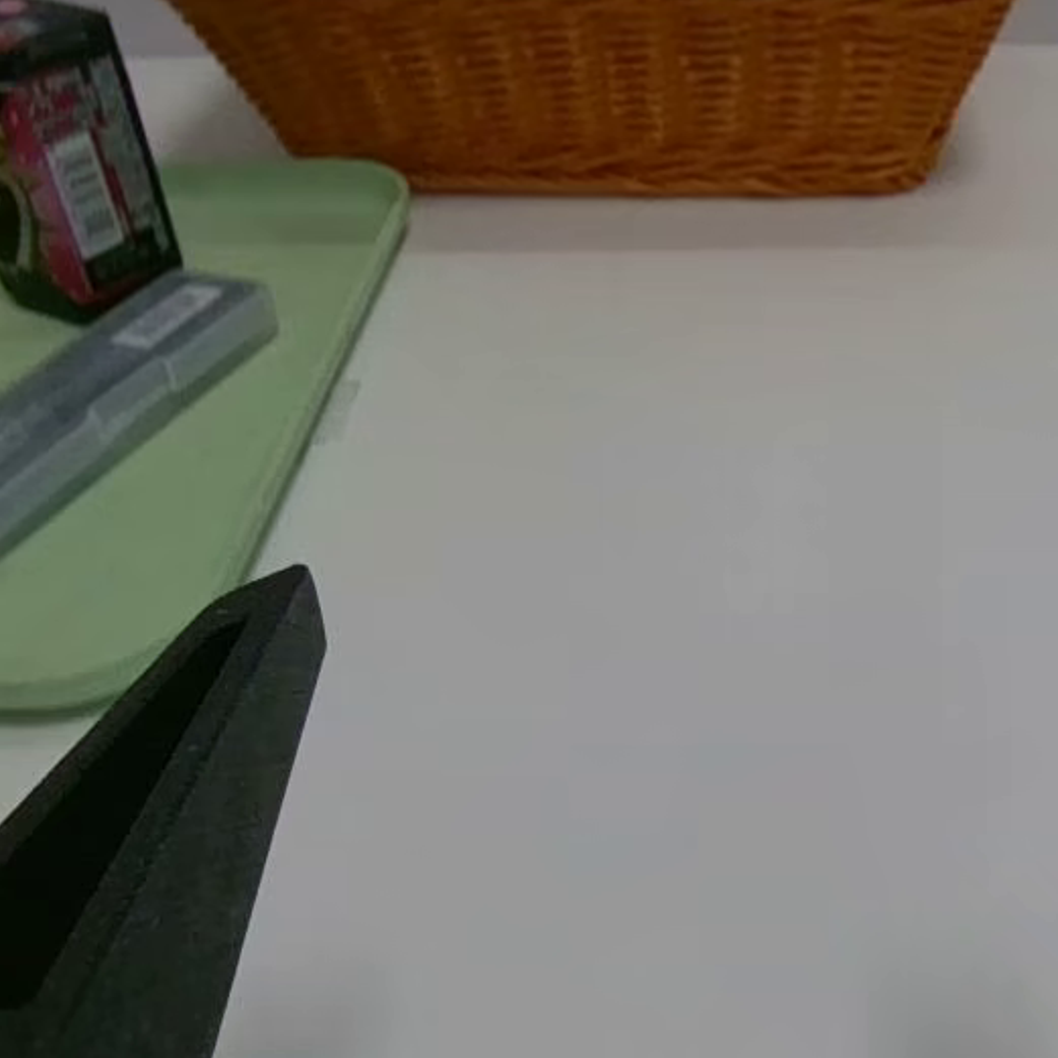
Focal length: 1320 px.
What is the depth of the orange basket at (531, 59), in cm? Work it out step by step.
True size ≈ 24.2 cm
Edge pixels: (220, 59), (981, 59)
Size in the image = 981 - 220 = 761 px
Distance = focal length × true size / size in the image = 1320 × 24.2 / 761 = 42.0 cm
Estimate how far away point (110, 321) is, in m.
0.355
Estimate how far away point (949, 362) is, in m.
0.369
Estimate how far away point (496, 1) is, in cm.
39.2
